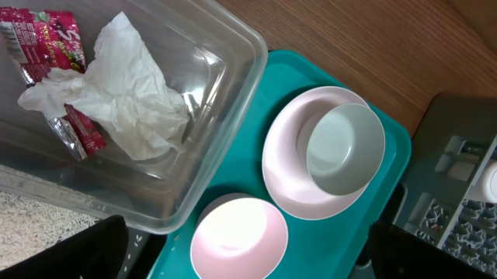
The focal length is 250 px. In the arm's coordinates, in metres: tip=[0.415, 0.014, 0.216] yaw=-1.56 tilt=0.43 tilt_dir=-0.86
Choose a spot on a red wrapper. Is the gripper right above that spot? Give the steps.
Red wrapper: pixel (40, 33)
Spot straight below the gripper: (187, 136)
Gap right in the picture ≈ -0.125 m
Gap up in the picture ≈ 0.101 m
Picture right, in the arm's axes = (cos(yaw), sin(yaw)) = (cos(-1.56), sin(-1.56)) = (0.011, -1.000)
Picture up, in the arm's axes = (-sin(yaw), cos(yaw)) = (1.000, 0.011)
Move = gap right * picture right + gap up * picture up = -0.125 * (0.011, -1.000) + 0.101 * (1.000, 0.011) = (0.100, 0.126) m
Goal = tip + move = (0.415, 0.014) + (0.100, 0.126) = (0.515, 0.140) m
Distance to move = sqrt(0.100^2 + 0.126^2) = 0.161 m
Lined up (within 0.02 m)? 0.161 >= 0.02, so no
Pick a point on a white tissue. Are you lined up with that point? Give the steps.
White tissue: pixel (121, 94)
Spot straight below the gripper: (187, 136)
Gap right in the picture ≈ -0.063 m
Gap up in the picture ≈ 0.049 m
Picture right, in the arm's axes = (cos(yaw), sin(yaw)) = (cos(-1.56), sin(-1.56)) = (0.011, -1.000)
Picture up, in the arm's axes = (-sin(yaw), cos(yaw)) = (1.000, 0.011)
Move = gap right * picture right + gap up * picture up = -0.063 * (0.011, -1.000) + 0.049 * (1.000, 0.011) = (0.048, 0.064) m
Goal = tip + move = (0.415, 0.014) + (0.048, 0.064) = (0.463, 0.078) m
Distance to move = sqrt(0.048^2 + 0.064^2) = 0.080 m
Lined up (within 0.02 m)? 0.080 >= 0.02, so no
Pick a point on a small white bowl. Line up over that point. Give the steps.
Small white bowl: pixel (241, 235)
Spot straight below the gripper: (187, 136)
Gap right in the picture ≈ 0.066 m
Gap up in the picture ≈ -0.138 m
Picture right, in the arm's axes = (cos(yaw), sin(yaw)) = (cos(-1.56), sin(-1.56)) = (0.011, -1.000)
Picture up, in the arm's axes = (-sin(yaw), cos(yaw)) = (1.000, 0.011)
Move = gap right * picture right + gap up * picture up = 0.066 * (0.011, -1.000) + (-0.138) * (1.000, 0.011) = (-0.137, -0.068) m
Goal = tip + move = (0.415, 0.014) + (-0.137, -0.068) = (0.278, -0.054) m
Distance to move = sqrt((-0.137)^2 + (-0.068)^2) = 0.153 m
Already lined up (within 0.02 m)? 0.153 >= 0.02, so no
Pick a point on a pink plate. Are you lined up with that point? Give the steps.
Pink plate: pixel (297, 196)
Spot straight below the gripper: (187, 136)
Gap right in the picture ≈ 0.150 m
Gap up in the picture ≈ -0.093 m
Picture right, in the arm's axes = (cos(yaw), sin(yaw)) = (cos(-1.56), sin(-1.56)) = (0.011, -1.000)
Picture up, in the arm's axes = (-sin(yaw), cos(yaw)) = (1.000, 0.011)
Move = gap right * picture right + gap up * picture up = 0.150 * (0.011, -1.000) + (-0.093) * (1.000, 0.011) = (-0.091, -0.151) m
Goal = tip + move = (0.415, 0.014) + (-0.091, -0.151) = (0.324, -0.137) m
Distance to move = sqrt((-0.091)^2 + (-0.151)^2) = 0.176 m
Lined up (within 0.02 m)? 0.176 >= 0.02, so no
